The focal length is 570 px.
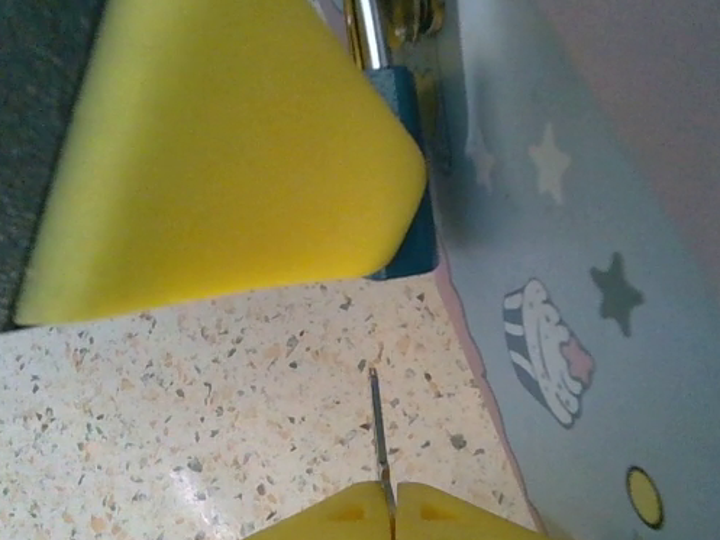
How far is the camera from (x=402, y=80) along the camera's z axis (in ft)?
0.23

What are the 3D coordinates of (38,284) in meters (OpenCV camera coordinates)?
(-0.023, 0.001, 0.041)

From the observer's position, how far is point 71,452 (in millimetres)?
164

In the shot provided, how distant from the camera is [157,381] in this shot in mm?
163

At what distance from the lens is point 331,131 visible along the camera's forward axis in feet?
0.17

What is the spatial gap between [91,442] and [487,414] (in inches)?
4.44

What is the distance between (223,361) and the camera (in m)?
0.16

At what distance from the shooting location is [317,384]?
14.7 centimetres

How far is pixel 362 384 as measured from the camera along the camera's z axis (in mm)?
143

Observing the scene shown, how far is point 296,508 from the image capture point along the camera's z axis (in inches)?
5.43

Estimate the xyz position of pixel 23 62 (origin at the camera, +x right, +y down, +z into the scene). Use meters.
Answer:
(-0.021, -0.013, 0.036)

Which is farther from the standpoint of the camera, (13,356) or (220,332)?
(13,356)

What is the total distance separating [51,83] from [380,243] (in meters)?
0.04

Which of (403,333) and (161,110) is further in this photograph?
(403,333)

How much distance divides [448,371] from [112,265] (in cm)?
10.7

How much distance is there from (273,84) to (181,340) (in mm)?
132
